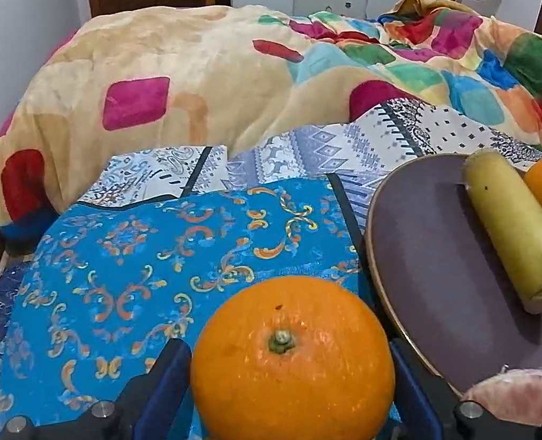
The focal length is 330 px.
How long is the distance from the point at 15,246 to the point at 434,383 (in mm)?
560

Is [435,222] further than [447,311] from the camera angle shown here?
Yes

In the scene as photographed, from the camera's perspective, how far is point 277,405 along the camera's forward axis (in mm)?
72

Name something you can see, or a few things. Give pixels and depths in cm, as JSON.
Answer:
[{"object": "colourful blanket", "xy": [288, 66], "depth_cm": 42.9}, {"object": "dark purple plate", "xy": [463, 289], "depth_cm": 13.8}, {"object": "large orange", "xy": [293, 374], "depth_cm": 7.6}]

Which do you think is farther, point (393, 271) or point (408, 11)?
point (408, 11)

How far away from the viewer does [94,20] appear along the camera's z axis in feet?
1.70

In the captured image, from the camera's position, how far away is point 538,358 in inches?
4.22

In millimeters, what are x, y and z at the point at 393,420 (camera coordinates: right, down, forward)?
(48, 77, 104)

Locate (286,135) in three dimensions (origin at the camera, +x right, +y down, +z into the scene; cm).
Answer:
(1.6, -8.9, 33.9)

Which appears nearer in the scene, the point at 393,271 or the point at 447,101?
the point at 393,271

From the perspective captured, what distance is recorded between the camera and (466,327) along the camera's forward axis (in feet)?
0.41

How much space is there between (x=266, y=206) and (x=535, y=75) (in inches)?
26.90

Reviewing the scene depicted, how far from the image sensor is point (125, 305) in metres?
0.15

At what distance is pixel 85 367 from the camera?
0.402ft

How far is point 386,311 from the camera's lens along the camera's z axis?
11.9 cm

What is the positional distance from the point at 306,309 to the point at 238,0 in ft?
6.35

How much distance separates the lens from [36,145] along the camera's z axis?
38.5 cm

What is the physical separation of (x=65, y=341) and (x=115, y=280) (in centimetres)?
4.2
